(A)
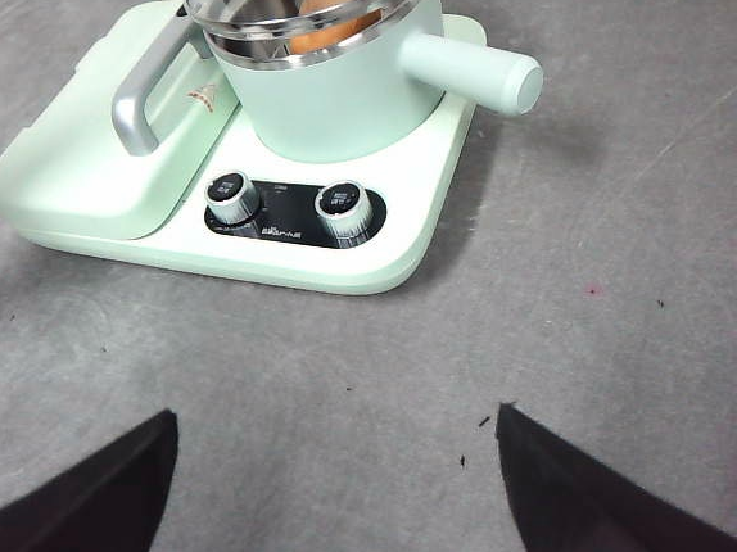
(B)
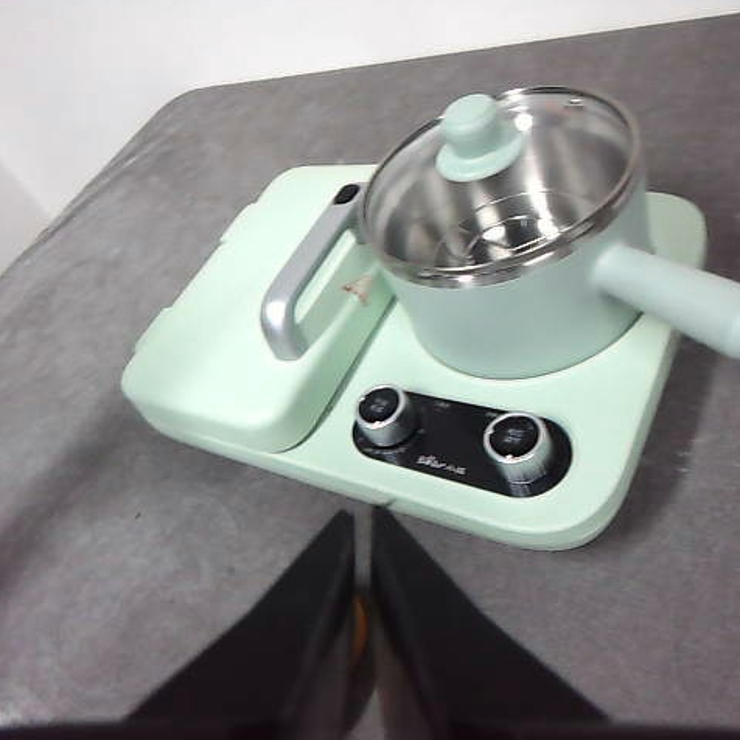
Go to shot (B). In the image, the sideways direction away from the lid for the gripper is left.
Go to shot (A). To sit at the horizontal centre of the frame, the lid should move right.
